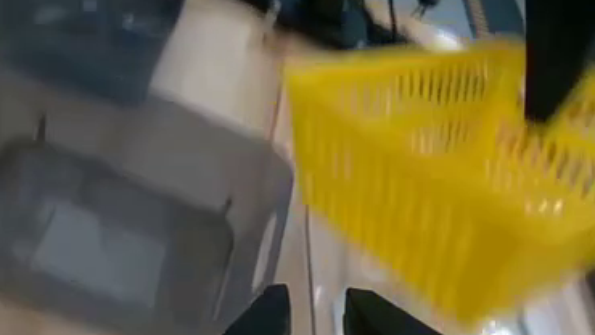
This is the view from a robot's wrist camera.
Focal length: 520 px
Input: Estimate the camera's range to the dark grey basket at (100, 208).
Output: approximately 36.4 centimetres
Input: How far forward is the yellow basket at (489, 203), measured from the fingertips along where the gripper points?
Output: approximately 4.5 centimetres
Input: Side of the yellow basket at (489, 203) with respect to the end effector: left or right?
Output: right
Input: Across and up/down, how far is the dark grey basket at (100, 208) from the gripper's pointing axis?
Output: 13.1 centimetres to the left, 6.8 centimetres down
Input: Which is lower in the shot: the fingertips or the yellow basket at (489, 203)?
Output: the fingertips
